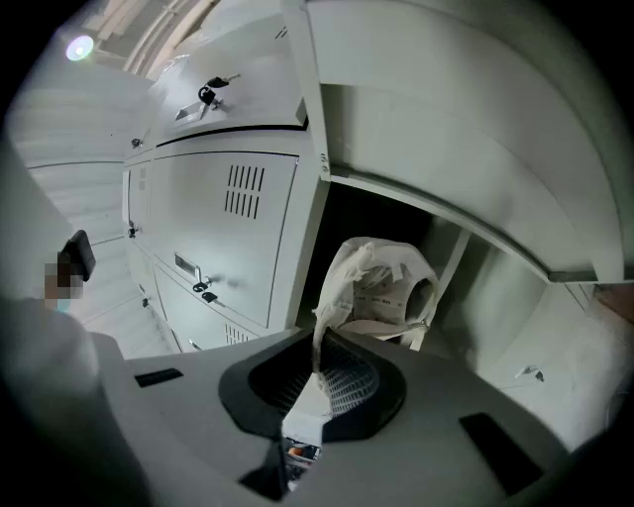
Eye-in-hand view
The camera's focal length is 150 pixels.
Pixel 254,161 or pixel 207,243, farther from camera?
pixel 207,243
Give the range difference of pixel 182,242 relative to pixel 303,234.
0.067 m
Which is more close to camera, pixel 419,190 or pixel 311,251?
pixel 419,190
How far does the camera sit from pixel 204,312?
0.277 m
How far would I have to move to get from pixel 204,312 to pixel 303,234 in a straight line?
0.304 m
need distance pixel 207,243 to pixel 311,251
0.180 m
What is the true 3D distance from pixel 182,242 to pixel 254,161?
0.226 m
